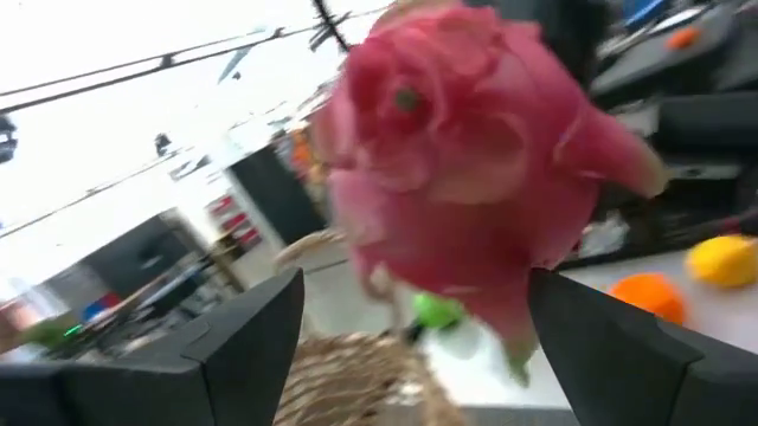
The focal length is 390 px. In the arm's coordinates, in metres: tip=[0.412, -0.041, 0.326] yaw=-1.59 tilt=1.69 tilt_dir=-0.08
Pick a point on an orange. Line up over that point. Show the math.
Orange: pixel (646, 290)
Going straight down, the gripper lands at: (417, 283)
Offset right in the picture ≈ 0.187 m
Offset up in the picture ≈ 0.284 m
Picture right, in the arm's axes = (cos(yaw), sin(yaw)) = (cos(-1.59), sin(-1.59)) = (-0.019, -1.000)
Picture up, in the arm's axes = (-sin(yaw), cos(yaw)) = (1.000, -0.019)
Move = offset right × picture right + offset up × picture up = 0.187 × (-0.019, -1.000) + 0.284 × (1.000, -0.019) = (0.280, -0.192) m
Target = tip + move = (0.412, -0.041) + (0.280, -0.192) = (0.692, -0.233) m
Length of the move = √(0.280² + (-0.192)²) = 0.340 m
Already lined up (within 0.02 m)? 0.340 ≥ 0.02, so no
